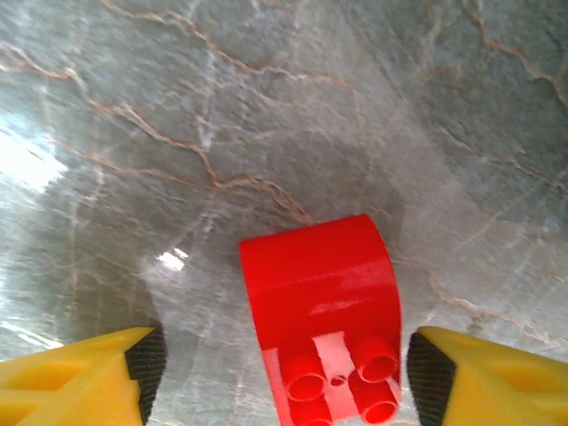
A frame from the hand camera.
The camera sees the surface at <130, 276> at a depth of 8.1 centimeters.
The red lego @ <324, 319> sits 7.2 centimeters from the camera.
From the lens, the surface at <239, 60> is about 6.5 centimeters away.
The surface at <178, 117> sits 6.8 centimeters from the camera.
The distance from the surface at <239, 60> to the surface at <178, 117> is 1.6 centimeters.
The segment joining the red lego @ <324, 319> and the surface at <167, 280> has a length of 3.8 centimeters.
